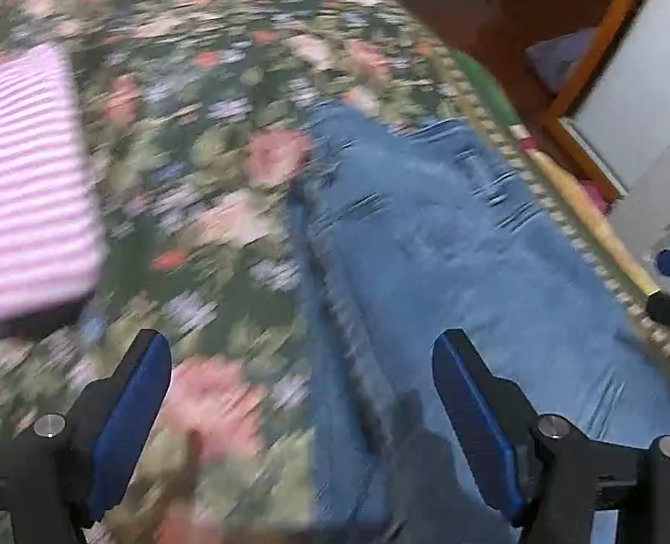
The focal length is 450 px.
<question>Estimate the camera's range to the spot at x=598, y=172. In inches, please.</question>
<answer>Maybe 50.4 in.</answer>
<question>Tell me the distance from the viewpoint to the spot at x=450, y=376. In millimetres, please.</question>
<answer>Estimated at 105 mm.</answer>
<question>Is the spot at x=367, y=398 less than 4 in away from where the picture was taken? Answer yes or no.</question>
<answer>No</answer>
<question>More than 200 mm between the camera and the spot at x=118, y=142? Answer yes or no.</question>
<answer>Yes</answer>
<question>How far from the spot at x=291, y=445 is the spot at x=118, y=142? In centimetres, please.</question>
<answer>Just about 26.0 cm.</answer>
